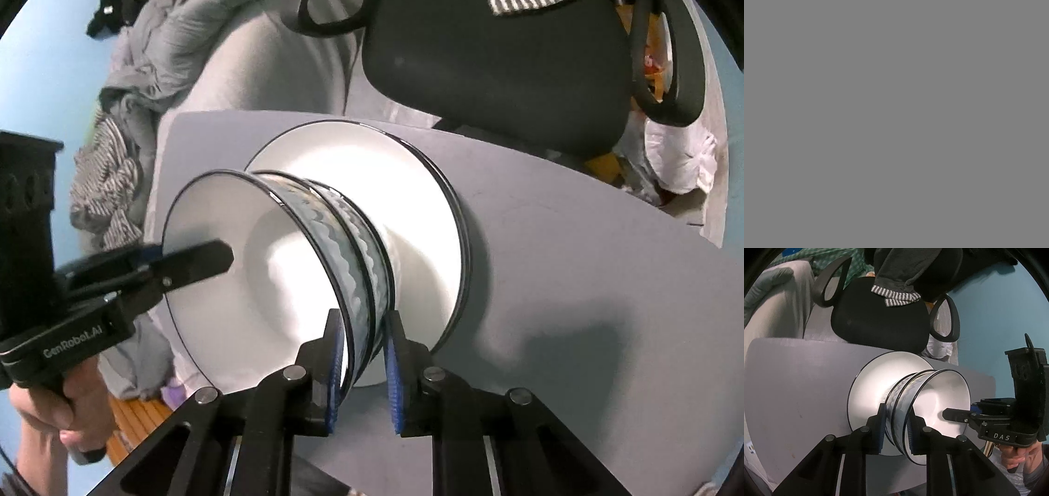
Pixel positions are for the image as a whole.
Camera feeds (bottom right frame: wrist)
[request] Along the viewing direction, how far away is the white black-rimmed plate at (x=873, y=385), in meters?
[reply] Roughly 0.156 m from the viewpoint.
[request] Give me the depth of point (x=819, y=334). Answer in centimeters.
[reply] 71.9 cm from the camera.
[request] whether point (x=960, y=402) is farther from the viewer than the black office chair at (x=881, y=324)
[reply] no
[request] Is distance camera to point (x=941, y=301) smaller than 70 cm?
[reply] yes
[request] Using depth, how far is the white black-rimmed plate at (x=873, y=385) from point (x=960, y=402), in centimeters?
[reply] Estimated: 12.1 cm.
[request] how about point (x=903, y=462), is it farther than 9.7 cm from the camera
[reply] yes
